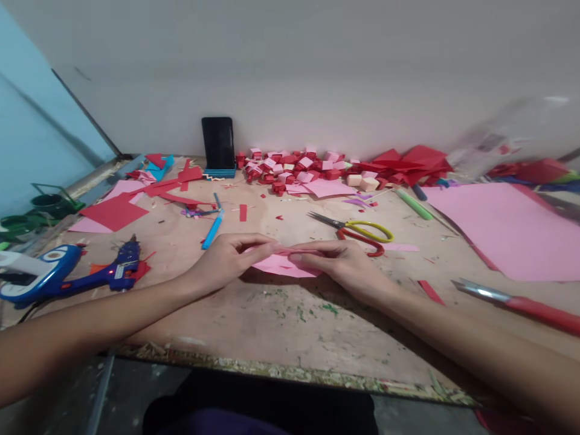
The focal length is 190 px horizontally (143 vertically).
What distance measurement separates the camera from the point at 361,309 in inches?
11.41

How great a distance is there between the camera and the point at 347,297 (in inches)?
11.66

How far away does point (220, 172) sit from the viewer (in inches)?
19.51

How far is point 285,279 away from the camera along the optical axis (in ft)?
0.989

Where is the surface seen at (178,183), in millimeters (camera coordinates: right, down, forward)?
(-295, -120, 455)

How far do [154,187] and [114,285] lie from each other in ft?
1.036

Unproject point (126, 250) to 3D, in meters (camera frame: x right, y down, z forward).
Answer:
(-0.269, 0.074, 0.269)

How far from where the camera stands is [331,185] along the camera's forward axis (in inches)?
20.33

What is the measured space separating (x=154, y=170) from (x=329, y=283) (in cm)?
56.5

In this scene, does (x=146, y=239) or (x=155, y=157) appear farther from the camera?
(x=155, y=157)

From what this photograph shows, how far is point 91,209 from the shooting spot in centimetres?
35.0

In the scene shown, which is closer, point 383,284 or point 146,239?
point 383,284

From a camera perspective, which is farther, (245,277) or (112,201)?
(112,201)

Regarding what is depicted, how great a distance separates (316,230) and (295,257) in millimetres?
123

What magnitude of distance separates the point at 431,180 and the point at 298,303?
54.3 cm

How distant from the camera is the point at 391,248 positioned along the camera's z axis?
1.261ft

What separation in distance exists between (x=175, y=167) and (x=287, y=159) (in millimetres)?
329

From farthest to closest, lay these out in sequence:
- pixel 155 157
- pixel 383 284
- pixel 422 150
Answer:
pixel 422 150, pixel 155 157, pixel 383 284

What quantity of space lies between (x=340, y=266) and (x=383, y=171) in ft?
1.325

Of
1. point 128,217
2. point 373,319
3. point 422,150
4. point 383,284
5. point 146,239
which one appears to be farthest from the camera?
point 422,150

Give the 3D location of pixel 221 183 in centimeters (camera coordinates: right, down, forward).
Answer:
(-18.1, -12.0, 47.5)

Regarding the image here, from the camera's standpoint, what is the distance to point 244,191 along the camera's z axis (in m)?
0.460

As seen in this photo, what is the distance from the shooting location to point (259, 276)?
0.301 metres
